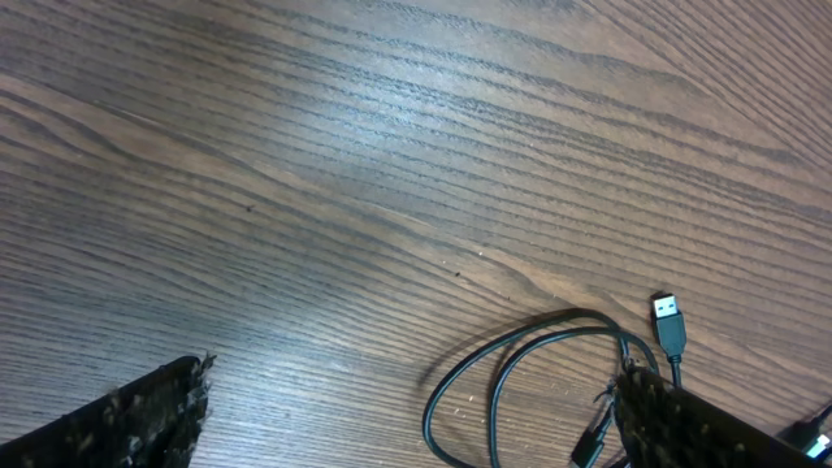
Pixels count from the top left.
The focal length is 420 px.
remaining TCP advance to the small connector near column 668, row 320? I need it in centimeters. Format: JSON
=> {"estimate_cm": 13.9}
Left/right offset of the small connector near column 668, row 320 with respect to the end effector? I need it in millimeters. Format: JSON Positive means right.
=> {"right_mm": 155}
